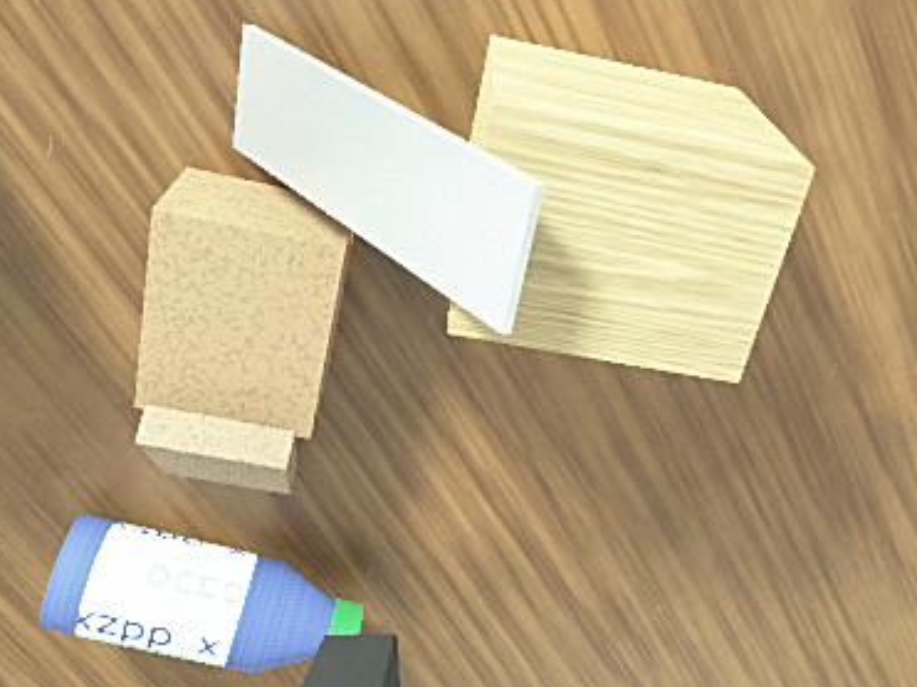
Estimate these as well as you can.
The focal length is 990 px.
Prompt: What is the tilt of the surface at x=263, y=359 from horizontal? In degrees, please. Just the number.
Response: 0

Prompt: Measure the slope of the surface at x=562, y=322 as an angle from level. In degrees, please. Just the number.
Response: 0

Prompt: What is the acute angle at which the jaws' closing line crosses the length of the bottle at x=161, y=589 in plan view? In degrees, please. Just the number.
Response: 21

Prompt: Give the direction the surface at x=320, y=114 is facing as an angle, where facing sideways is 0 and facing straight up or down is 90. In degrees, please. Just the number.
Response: 41

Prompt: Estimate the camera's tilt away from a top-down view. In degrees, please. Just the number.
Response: 28

